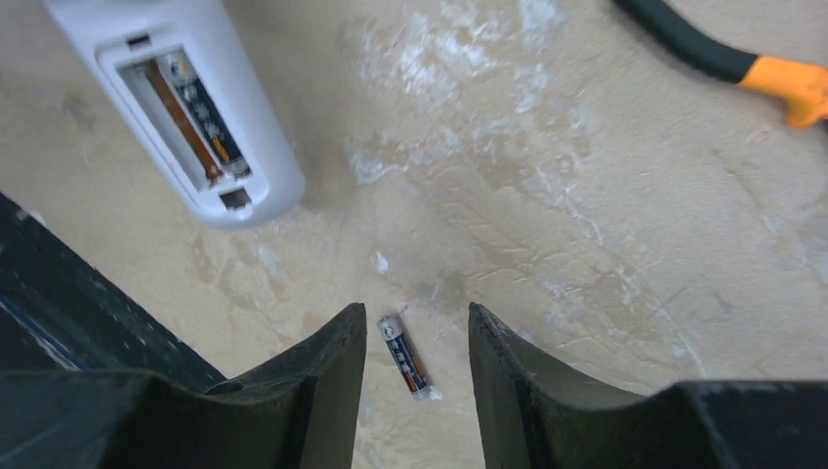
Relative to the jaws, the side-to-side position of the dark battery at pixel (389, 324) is 1.4 centimetres to the left.
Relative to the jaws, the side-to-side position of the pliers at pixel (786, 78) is 13.5 centimetres to the right.
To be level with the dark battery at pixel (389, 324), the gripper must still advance 3.1 centimetres.
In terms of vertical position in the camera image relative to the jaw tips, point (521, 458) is further down.
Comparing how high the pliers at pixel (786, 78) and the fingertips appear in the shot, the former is higher.
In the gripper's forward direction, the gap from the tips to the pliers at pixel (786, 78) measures 6.5 centimetres.
